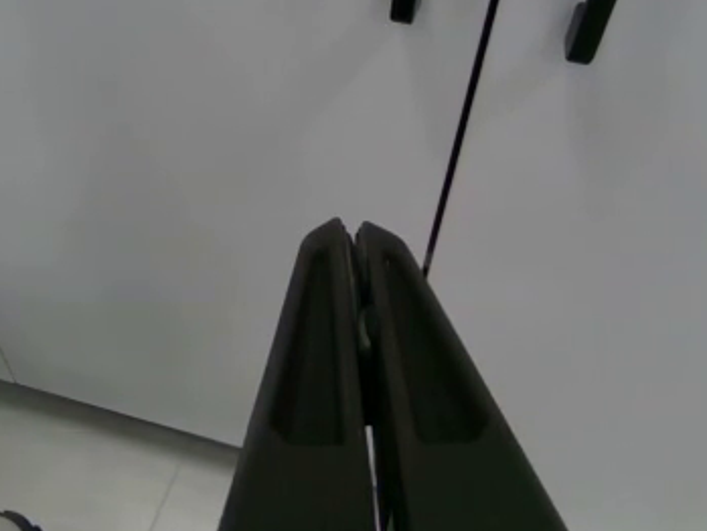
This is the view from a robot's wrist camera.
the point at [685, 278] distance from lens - 40.0 centimeters
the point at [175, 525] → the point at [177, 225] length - 41.0 centimeters
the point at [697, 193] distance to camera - 35.9 centimeters
